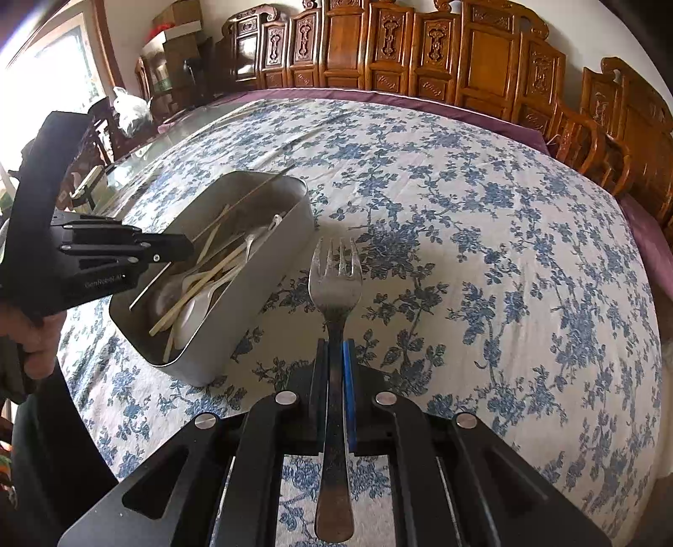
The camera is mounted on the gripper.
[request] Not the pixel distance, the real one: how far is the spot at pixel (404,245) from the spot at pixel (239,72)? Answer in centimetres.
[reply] 181.9 cm or so.
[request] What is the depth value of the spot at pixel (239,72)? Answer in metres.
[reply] Maybe 1.210 m.
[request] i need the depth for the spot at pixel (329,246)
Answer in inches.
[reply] The depth is 5.7 in.
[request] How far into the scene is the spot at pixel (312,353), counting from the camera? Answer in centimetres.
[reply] 19.3 cm, roughly.
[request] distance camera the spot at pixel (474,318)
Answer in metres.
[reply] The depth is 0.197 m.
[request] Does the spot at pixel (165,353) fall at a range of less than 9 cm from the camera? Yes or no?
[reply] no
